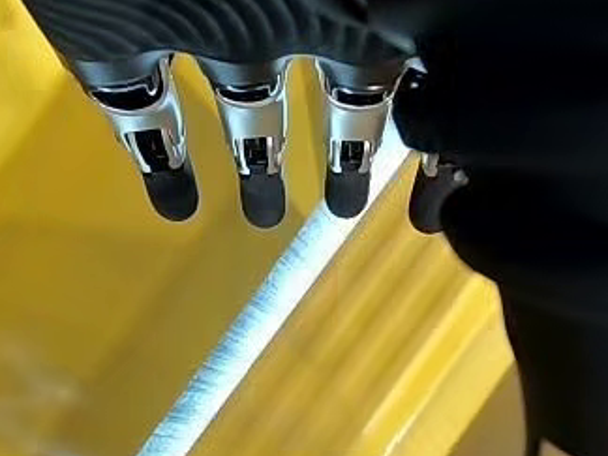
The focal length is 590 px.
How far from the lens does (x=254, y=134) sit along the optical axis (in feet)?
0.55

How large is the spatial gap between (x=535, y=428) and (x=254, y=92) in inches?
4.33

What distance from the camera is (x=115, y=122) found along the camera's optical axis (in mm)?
146

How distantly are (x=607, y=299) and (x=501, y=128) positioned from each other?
0.74 inches

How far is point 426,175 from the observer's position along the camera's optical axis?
0.15 meters

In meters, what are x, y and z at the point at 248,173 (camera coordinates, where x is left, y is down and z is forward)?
(0.017, -0.016, 0.182)

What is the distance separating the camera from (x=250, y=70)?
0.450ft

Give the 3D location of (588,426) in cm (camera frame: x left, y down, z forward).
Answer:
(-3.1, 2.1, 6.1)

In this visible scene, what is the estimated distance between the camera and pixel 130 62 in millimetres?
114

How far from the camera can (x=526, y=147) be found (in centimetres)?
5.7

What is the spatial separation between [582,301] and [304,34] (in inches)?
2.20

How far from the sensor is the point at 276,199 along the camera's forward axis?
192 millimetres

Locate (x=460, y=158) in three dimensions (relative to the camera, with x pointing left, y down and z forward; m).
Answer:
(-0.017, -0.007, 0.065)

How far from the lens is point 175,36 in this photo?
0.10 meters

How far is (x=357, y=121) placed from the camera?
0.508ft
